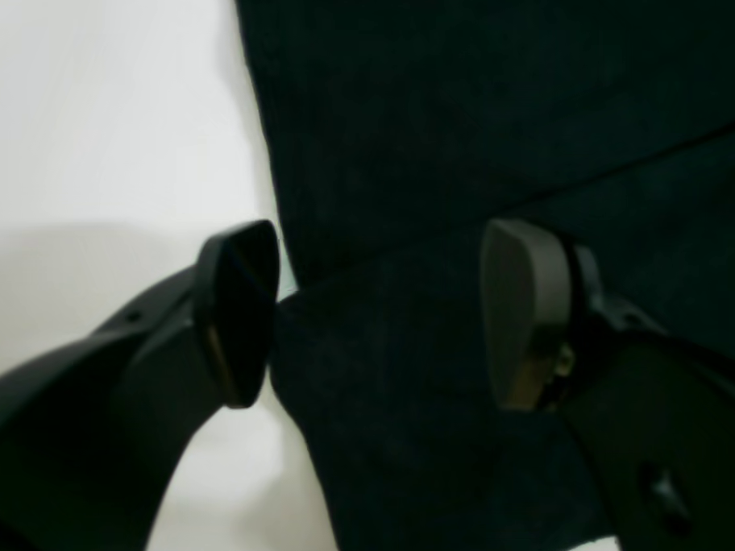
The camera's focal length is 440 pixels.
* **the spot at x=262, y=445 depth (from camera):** 7.4 in
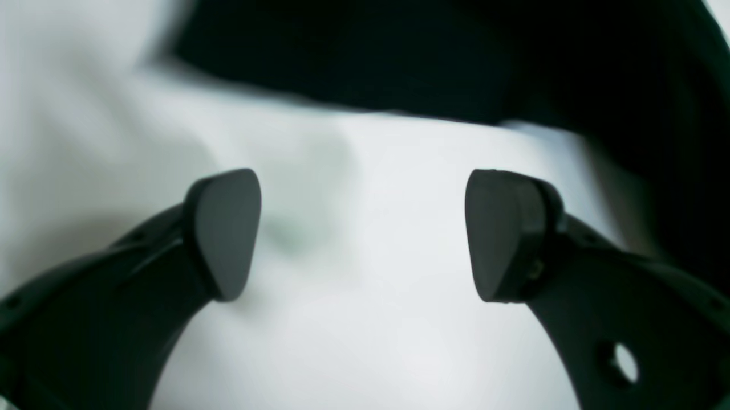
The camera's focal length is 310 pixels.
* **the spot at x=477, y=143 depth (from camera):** 8.3 in
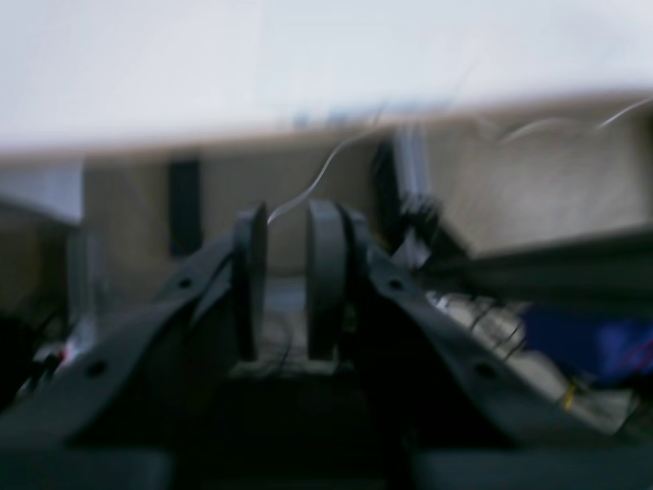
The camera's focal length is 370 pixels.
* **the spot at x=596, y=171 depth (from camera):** 28.2 in
